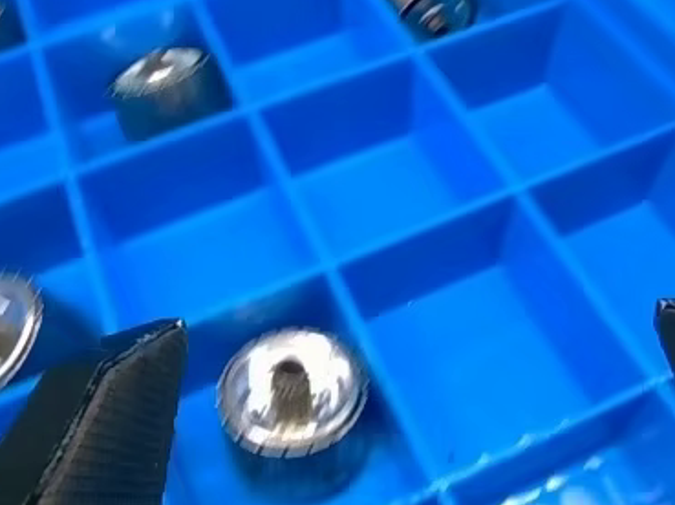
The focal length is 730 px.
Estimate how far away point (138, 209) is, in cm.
20.7
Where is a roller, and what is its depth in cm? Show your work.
Location: (293, 392)
Opposite edges: (292, 330), (292, 498)
Size in the image = 498 - 330 = 168 px
Physical size ~ 3.8 cm
Depth = focal length * physical size / size in the image = 730 * 3.8 / 168 = 16.5 cm
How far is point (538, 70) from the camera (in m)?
0.235
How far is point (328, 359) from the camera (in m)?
0.162
